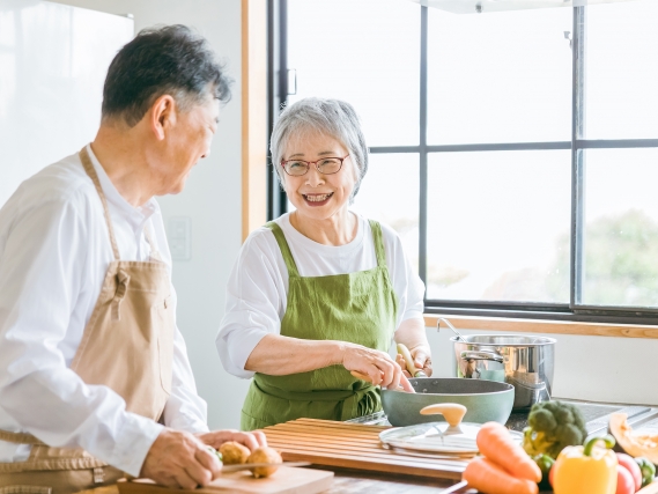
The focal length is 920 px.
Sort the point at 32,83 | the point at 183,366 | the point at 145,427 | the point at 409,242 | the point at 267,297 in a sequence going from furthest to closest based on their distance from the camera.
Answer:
1. the point at 409,242
2. the point at 32,83
3. the point at 267,297
4. the point at 183,366
5. the point at 145,427

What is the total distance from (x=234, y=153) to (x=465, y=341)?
62.1 inches

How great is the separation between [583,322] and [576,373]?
169mm

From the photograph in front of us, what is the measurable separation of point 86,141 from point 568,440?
2.02 metres

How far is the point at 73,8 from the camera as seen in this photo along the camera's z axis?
112 inches

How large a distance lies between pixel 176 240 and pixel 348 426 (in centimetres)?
182

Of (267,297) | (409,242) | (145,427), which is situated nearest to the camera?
(145,427)

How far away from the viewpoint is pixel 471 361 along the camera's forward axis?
1.99 m

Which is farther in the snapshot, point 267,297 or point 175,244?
point 175,244

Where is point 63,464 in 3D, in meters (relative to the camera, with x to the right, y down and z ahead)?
(-0.41, 0.33, 1.40)

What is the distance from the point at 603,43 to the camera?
2899 millimetres

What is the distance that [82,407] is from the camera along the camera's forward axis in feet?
4.08

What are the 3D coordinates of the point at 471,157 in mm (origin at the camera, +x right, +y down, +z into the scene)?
(485, -304, 3154)

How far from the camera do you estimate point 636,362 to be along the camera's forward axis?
2747mm

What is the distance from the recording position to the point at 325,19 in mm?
3426

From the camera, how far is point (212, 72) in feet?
5.00

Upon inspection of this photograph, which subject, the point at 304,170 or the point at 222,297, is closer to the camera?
the point at 304,170

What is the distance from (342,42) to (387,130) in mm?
377

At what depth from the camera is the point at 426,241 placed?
10.6ft

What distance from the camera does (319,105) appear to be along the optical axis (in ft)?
7.39

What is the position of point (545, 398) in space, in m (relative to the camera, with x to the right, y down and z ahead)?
(0.47, 0.33, 2.03)

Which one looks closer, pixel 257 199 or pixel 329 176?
pixel 329 176

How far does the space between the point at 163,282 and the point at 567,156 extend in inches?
72.5
